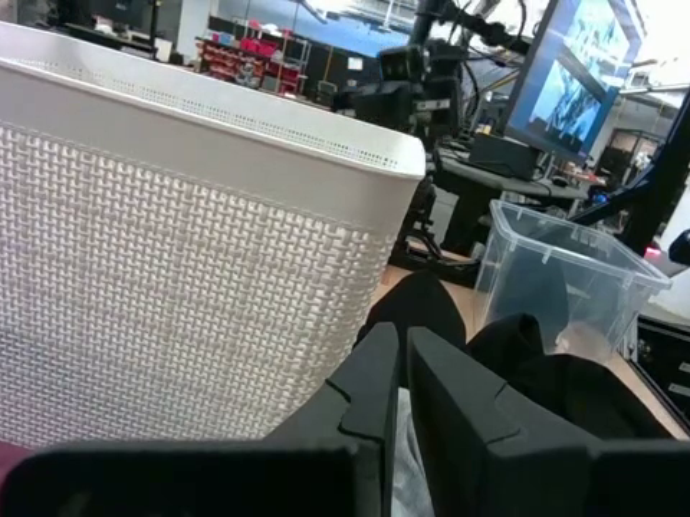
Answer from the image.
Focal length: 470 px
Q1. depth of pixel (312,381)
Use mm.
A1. 207

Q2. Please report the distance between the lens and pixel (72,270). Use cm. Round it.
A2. 20

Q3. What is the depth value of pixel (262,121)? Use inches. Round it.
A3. 17

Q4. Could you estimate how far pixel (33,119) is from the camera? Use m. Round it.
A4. 0.18

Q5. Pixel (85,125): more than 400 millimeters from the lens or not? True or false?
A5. False.

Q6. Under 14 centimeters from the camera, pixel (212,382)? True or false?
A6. False.

